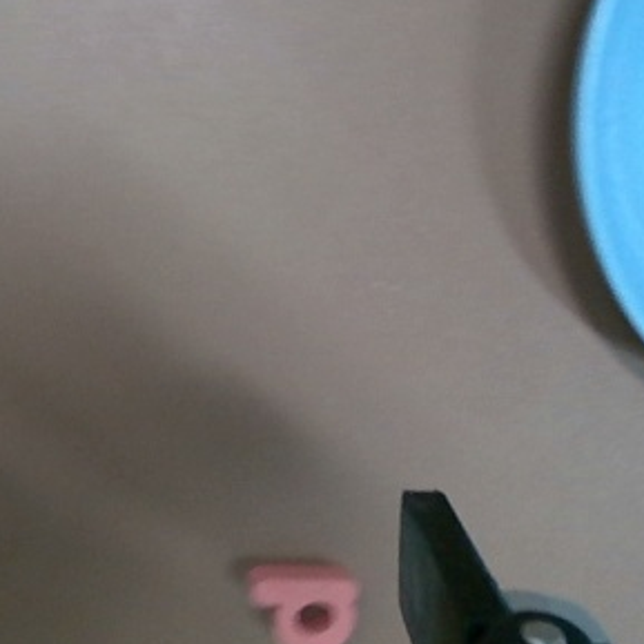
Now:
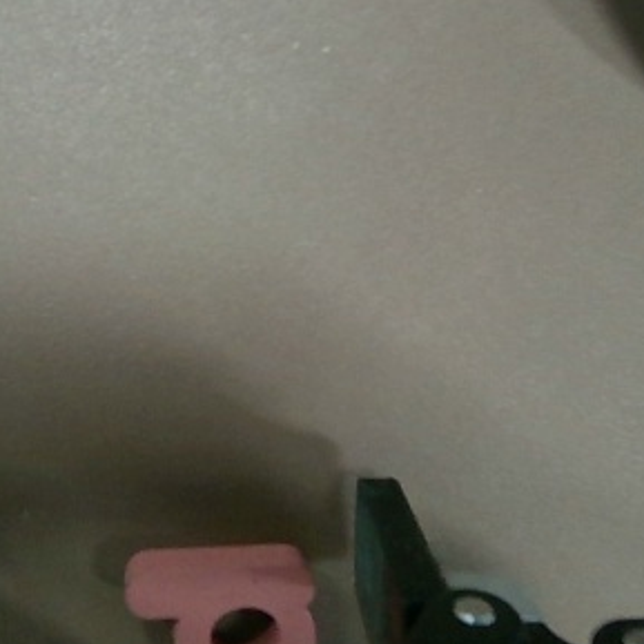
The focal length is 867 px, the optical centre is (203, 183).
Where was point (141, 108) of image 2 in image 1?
[284, 315]
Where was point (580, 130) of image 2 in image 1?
[537, 341]
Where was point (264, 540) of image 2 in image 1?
[326, 563]
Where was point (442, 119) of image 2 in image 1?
[457, 330]
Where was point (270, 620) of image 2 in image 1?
[326, 608]
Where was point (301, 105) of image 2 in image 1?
[377, 318]
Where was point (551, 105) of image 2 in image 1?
[522, 326]
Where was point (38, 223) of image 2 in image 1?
[218, 378]
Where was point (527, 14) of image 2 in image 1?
[515, 271]
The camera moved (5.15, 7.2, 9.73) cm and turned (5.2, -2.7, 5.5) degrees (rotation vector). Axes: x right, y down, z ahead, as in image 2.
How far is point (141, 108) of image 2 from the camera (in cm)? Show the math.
Same point in image 1: (284, 315)
Lens distortion: small
Corrected for the turn = (284, 315) rotated by (-5.2, 2.7, -5.5) degrees = (344, 387)
Shift in y = 387 − 108 = 279 px
Pixels from centre = 387 − 183 = 204 px
Depth = (focal length × move down − pixels from centre × move ahead) / shift = (867 × 7.2 − 204 × 9.73) / 279 = (6242.4 − 1984.92) / 279 = 4257.48 / 279 = 15.3 cm
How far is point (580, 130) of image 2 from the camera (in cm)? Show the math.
Same point in image 1: (537, 341)
Lens distortion: small
Corrected for the turn = (537, 341) rotated by (-5.2, 2.7, -5.5) degrees = (610, 391)
Shift in y = 391 − 130 = 261 px
Pixels from centre = 391 − 183 = 208 px
Depth = (focal length × move down − pixels from centre × move ahead) / shift = (867 × 7.2 − 208 × 9.73) / 261 = (6242.4 − 2023.84) / 261 = 4218.56 / 261 = 16.2 cm
